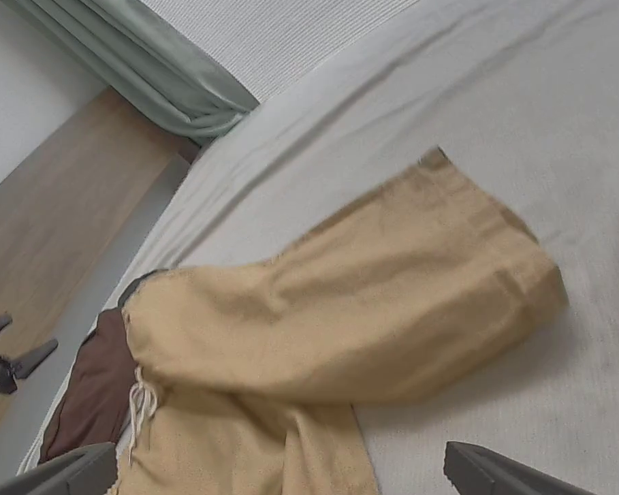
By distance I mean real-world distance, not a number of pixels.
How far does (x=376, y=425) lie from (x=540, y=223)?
0.563 feet

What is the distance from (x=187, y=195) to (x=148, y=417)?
0.807 m

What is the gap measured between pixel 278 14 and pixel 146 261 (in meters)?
0.915

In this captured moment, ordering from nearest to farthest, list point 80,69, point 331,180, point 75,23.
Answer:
point 331,180 → point 75,23 → point 80,69

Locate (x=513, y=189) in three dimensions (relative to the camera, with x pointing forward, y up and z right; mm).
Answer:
(251, 45, 156)

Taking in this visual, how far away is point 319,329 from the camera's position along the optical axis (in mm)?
261

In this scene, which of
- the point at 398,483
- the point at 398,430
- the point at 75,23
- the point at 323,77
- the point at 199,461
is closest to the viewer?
the point at 398,483

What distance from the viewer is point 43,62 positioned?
1.055 metres

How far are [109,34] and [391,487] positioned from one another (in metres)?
1.467

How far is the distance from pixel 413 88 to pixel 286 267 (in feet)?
1.096

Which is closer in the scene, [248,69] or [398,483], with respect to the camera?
[398,483]

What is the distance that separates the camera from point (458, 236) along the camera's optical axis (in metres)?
0.244

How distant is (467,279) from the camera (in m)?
0.193

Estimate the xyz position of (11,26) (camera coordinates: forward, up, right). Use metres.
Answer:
(0.980, 0.903, -1.149)

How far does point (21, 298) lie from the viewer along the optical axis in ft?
2.554

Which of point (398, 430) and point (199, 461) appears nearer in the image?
point (398, 430)

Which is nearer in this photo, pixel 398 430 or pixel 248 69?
pixel 398 430

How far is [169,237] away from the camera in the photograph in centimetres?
85.9

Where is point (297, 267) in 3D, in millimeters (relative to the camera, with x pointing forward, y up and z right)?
(334, -19, -11)

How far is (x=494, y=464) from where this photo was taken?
0.072 m

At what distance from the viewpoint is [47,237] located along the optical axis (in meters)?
0.884

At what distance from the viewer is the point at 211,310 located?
367 mm

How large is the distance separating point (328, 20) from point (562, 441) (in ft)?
4.146
